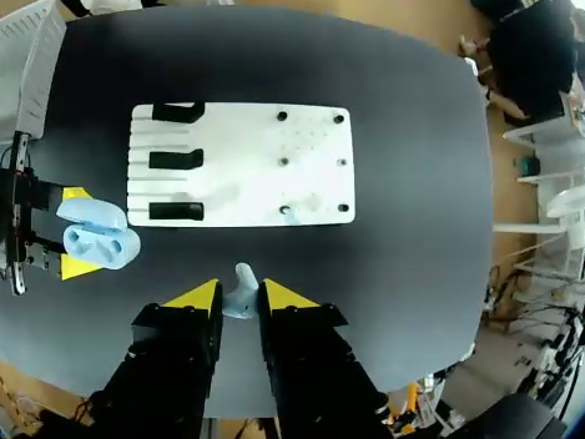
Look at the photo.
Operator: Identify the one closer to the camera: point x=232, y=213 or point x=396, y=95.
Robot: point x=232, y=213
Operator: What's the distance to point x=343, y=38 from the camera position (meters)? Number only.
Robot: 0.350
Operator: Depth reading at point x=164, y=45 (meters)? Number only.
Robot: 0.284
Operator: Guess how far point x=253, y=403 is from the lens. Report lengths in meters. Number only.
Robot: 0.351
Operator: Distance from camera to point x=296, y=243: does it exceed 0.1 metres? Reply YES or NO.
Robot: YES
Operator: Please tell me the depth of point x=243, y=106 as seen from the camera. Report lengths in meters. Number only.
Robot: 0.312
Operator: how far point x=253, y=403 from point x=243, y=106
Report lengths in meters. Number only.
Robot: 0.448
